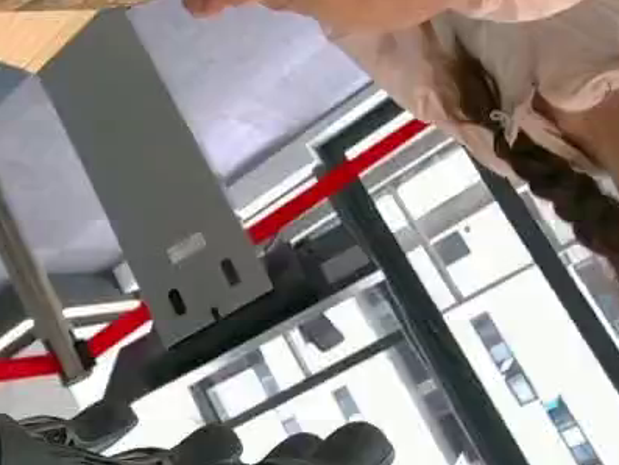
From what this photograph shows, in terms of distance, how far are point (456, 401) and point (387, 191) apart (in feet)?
3.819

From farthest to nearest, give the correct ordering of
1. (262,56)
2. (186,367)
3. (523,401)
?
1. (523,401)
2. (262,56)
3. (186,367)

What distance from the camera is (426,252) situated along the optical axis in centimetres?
358.1

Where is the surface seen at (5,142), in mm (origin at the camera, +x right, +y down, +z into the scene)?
(-963, -288, 2040)

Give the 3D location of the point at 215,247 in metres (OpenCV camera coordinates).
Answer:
(-0.152, 0.024, 1.071)

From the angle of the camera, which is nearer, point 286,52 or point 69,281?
point 286,52

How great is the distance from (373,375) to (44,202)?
6.605 feet

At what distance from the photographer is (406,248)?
11.818 ft

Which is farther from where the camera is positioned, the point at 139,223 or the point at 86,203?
the point at 86,203

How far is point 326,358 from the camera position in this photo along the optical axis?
3.791 metres

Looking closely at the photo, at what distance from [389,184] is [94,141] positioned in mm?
2721

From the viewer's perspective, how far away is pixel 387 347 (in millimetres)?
3585

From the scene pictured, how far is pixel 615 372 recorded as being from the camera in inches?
122.78

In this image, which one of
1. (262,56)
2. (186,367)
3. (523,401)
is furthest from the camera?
(523,401)

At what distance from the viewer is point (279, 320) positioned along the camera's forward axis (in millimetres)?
1000

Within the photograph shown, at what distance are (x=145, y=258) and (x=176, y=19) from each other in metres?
1.172

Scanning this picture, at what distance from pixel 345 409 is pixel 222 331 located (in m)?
2.842

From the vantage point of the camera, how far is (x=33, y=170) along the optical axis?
7.492ft

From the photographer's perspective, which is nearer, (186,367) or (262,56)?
(186,367)

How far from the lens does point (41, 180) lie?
7.807ft

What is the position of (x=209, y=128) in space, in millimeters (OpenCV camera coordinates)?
(-419, -426, 2785)

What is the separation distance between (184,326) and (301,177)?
2.559m

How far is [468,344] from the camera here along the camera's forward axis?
3.419 meters
